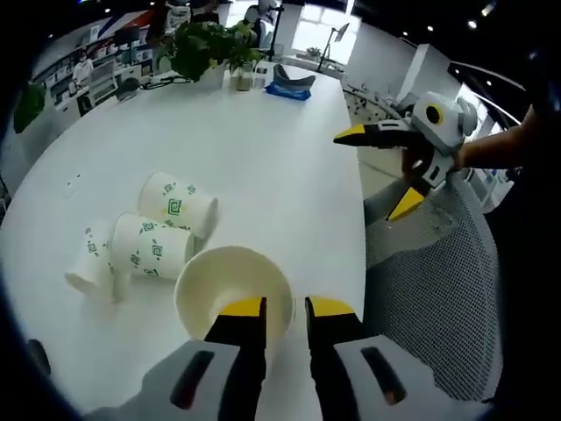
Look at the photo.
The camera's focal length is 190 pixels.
Out of the spot at pixel (370, 74) and the spot at pixel (290, 179), which one is the farther away? Tell me briefly. The spot at pixel (370, 74), by depth.
how far away is the spot at pixel (178, 155) from the camera in this shot
No need to be exact. Tell me briefly. Roughly 298 mm from the viewpoint.
How much extra depth does the spot at pixel (383, 210) have over the spot at pixel (272, 265)? No need to be exact. Tell me briefly. Estimated 186 mm.
the depth at the spot at pixel (438, 255)? No need to be exact. Answer in a sentence. The spot at pixel (438, 255) sits about 181 mm away.
the depth at the spot at pixel (213, 103)? No need to be exact. Answer in a sentence. The camera is 471 mm from the spot at pixel (213, 103).
